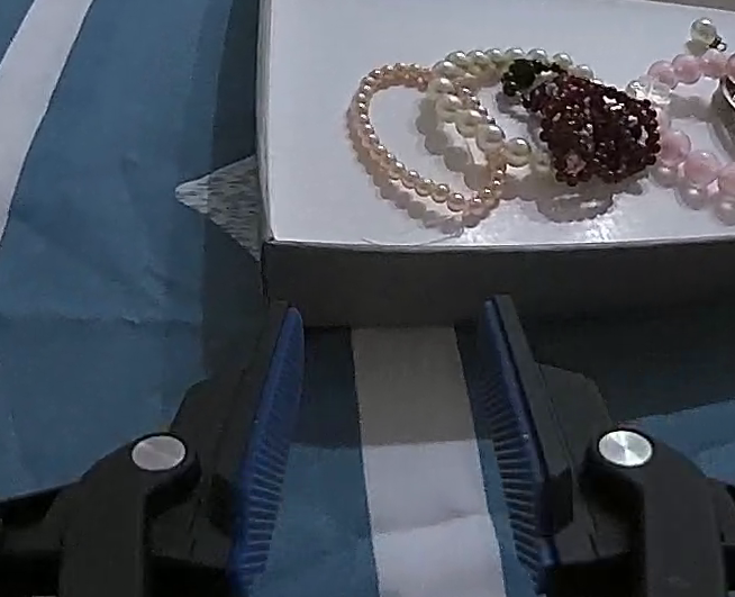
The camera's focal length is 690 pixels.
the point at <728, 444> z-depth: 16.8 centimetres.
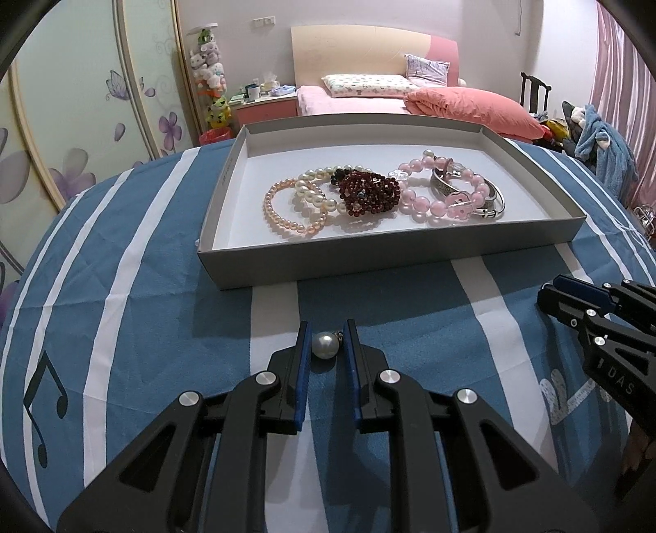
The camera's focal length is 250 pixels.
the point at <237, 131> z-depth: 169.0 centimetres.
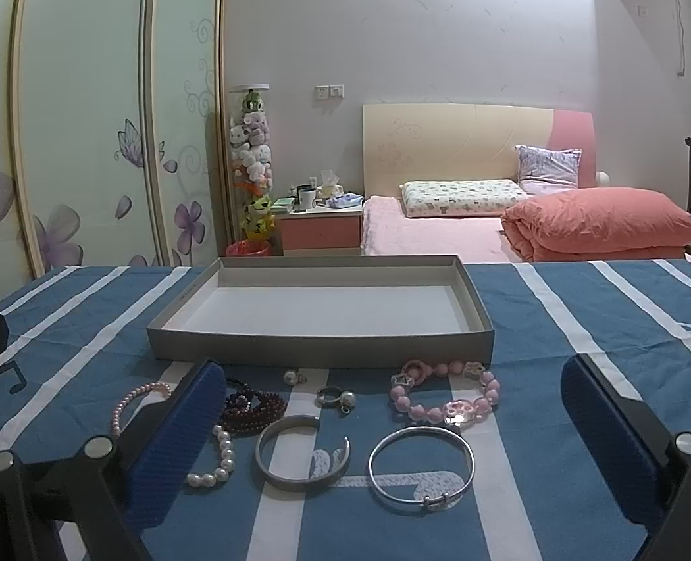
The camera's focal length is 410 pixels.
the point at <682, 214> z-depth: 107.2 centimetres.
